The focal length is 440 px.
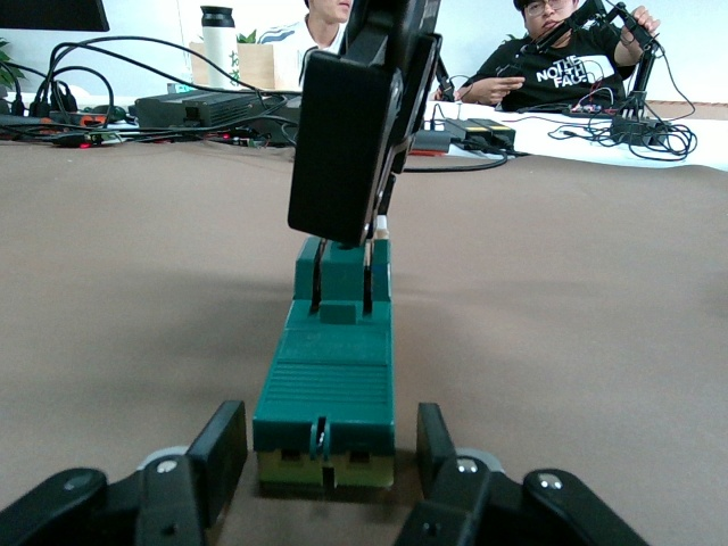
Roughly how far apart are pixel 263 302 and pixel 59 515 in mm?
160

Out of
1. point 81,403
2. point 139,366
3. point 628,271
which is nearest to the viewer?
point 81,403

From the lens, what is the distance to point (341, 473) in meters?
0.14

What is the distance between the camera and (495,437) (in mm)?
164

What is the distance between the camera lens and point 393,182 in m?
0.21

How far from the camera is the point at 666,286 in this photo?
10.92 inches

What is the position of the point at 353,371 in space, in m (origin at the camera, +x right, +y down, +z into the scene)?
(-0.005, 0.032, 0.151)

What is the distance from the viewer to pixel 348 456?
13.6 cm

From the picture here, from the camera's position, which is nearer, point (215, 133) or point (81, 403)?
point (81, 403)

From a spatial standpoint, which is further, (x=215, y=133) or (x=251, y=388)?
(x=215, y=133)

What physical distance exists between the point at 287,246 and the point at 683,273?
0.27 m

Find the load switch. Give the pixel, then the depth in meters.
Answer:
(329, 375), 0.149 meters

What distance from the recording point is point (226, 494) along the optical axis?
5.26 inches

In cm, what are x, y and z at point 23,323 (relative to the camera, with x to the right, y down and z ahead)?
(-17.5, 2.3, 22.3)

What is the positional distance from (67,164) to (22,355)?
40.7cm

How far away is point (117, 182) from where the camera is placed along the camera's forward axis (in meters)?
0.45

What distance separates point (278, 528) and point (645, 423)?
0.470ft

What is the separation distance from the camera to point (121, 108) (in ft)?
2.69
